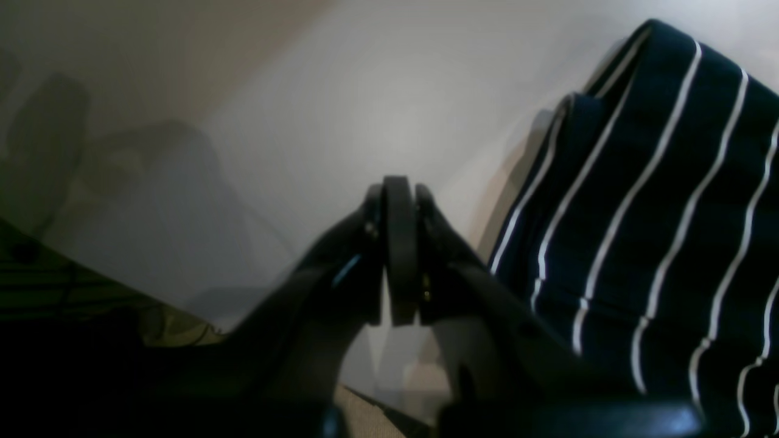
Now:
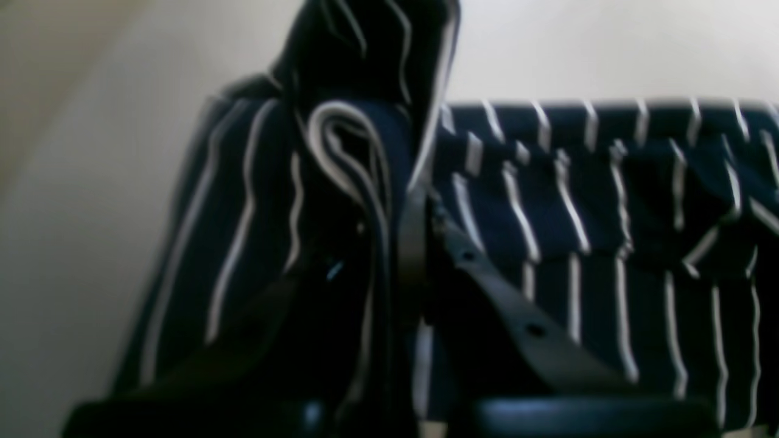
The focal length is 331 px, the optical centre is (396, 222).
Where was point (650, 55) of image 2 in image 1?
out of view
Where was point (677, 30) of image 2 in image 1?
out of view
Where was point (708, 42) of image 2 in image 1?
out of view
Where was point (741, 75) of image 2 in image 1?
out of view
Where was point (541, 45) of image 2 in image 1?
out of view
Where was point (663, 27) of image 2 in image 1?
out of view
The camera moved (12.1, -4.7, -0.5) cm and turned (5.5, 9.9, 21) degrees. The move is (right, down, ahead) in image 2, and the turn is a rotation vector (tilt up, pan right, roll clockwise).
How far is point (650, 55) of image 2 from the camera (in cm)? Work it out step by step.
In image 1: out of view, so can't triangulate
Estimated depth ≈ 20.4 cm
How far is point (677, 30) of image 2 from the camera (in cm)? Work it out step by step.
In image 1: out of view, so can't triangulate
Estimated depth ≈ 20.9 cm
